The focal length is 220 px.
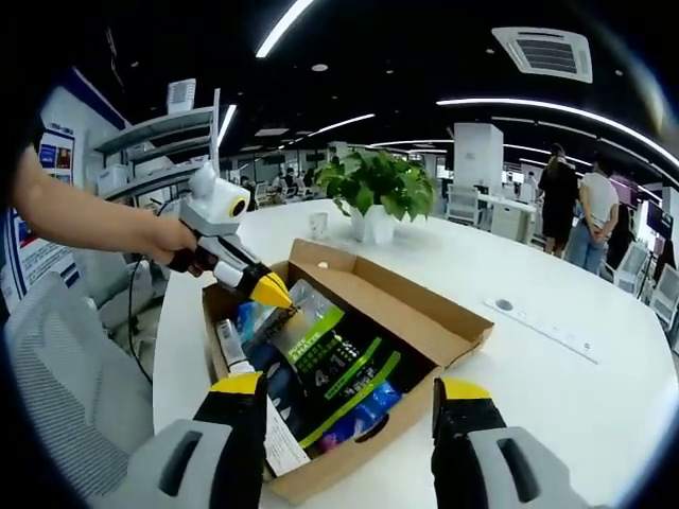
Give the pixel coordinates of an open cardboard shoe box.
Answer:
(355, 467)

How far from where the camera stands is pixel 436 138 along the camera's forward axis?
15.759 ft

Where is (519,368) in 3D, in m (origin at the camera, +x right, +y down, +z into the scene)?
(0.243, 0.136, 0.230)

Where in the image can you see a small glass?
(318, 225)

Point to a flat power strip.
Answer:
(540,326)

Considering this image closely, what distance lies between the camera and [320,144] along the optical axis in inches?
223.07

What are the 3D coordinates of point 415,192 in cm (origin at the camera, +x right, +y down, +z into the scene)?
(19.1, -23.3, 59.6)

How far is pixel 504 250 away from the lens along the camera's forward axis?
665 millimetres

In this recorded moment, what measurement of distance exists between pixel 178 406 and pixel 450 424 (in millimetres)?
303

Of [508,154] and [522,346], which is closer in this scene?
[522,346]

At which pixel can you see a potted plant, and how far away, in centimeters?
[377,191], 59.5 centimeters

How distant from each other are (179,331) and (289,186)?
19.249ft

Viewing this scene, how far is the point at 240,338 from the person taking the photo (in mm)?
268

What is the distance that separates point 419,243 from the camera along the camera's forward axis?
0.719 metres

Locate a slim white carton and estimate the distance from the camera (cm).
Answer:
[278, 445], 11.9 cm

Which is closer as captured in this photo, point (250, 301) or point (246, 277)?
point (246, 277)

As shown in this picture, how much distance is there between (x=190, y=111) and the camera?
1231mm

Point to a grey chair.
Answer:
[64, 371]

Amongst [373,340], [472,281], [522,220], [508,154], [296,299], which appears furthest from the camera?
[508,154]

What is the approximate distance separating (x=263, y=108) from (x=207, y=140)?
1867 millimetres

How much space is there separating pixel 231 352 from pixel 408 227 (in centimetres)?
83.2

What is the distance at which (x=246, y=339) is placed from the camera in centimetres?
28.0

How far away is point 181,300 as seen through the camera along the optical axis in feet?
1.350
